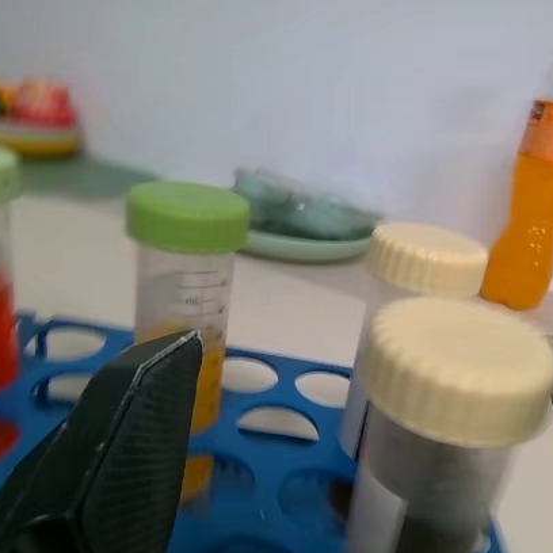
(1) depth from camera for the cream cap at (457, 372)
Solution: 3.0 inches
